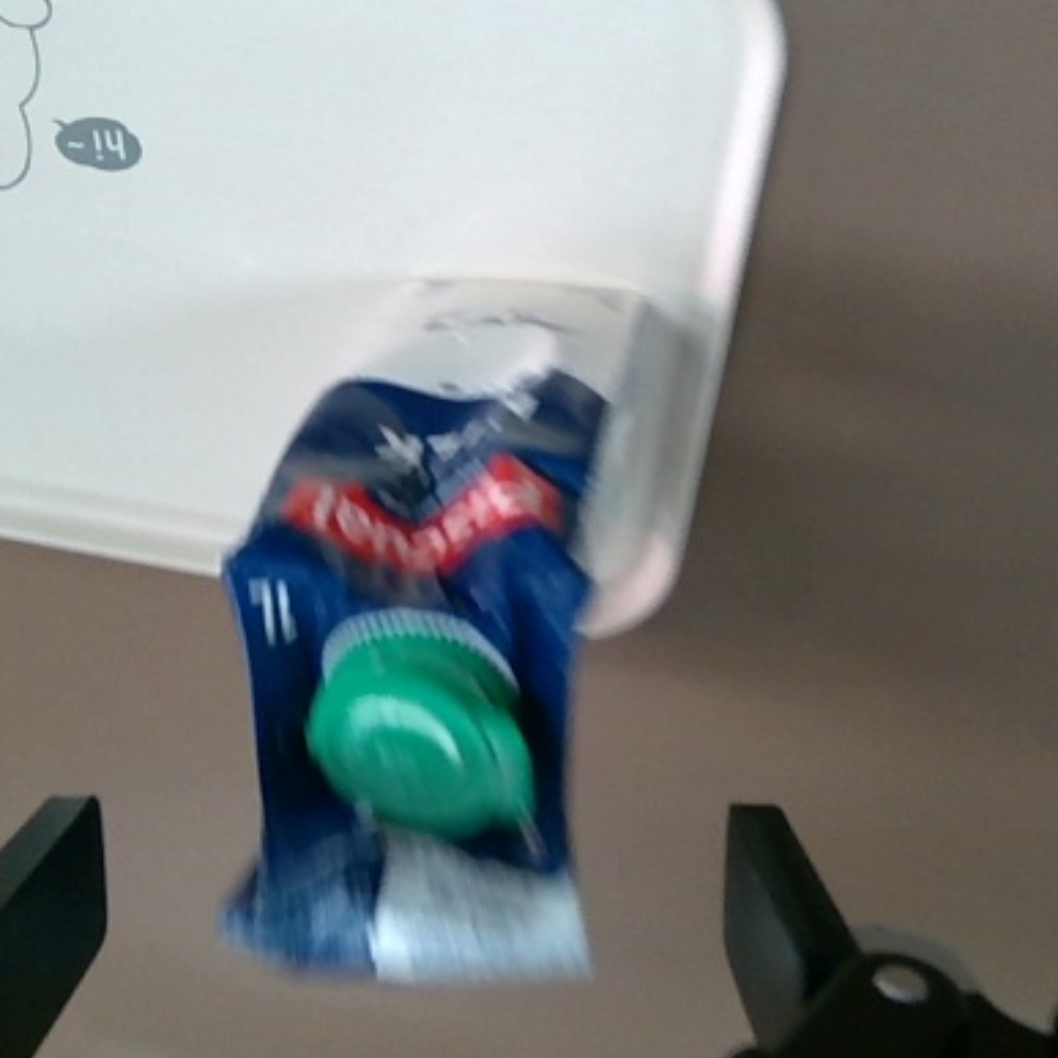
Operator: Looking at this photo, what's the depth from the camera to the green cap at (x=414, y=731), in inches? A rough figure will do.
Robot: roughly 6 in
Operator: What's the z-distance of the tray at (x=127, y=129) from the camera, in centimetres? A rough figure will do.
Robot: roughly 33 cm
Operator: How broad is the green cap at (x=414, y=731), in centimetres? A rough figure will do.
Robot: roughly 3 cm
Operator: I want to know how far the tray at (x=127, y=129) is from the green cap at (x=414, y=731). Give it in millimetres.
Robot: roughly 253 mm
